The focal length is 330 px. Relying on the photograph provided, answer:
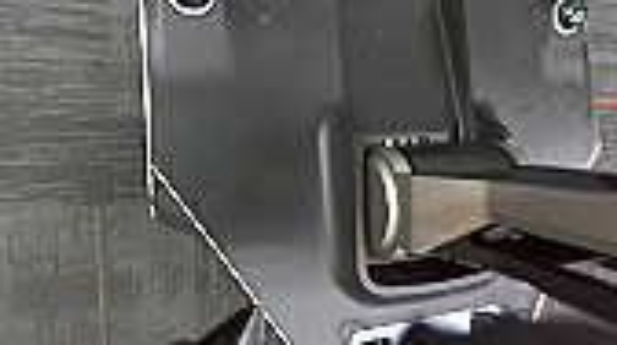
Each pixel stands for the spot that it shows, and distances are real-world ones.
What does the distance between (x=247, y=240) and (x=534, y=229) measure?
0.270 metres

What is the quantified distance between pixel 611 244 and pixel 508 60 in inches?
15.52

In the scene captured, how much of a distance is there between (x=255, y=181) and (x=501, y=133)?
346 mm

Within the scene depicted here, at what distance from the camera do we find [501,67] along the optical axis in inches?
18.50

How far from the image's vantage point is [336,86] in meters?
0.406

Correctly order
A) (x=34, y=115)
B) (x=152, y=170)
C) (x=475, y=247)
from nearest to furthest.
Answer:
(x=475, y=247), (x=152, y=170), (x=34, y=115)

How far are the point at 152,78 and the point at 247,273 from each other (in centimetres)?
23.8

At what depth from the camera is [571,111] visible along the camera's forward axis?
1.639 ft

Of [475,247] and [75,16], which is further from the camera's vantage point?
[75,16]

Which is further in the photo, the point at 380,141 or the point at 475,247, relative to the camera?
the point at 380,141

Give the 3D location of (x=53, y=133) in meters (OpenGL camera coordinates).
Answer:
(-0.440, 0.084, -0.573)

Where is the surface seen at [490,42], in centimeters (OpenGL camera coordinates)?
(26.5, 19.9, -46.7)

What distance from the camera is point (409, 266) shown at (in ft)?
1.454

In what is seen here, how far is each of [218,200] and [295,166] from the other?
0.096 meters

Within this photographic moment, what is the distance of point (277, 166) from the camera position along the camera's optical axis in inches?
15.11

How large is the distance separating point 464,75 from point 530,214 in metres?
0.320

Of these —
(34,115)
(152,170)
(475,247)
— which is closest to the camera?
(475,247)

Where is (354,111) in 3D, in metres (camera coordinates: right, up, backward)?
(0.067, 0.093, -0.440)

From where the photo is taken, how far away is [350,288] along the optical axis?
15.64 inches

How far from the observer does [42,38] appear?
1.820ft

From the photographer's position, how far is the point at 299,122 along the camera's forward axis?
39.3cm

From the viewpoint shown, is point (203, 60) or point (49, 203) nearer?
point (203, 60)

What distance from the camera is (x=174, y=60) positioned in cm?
36.1
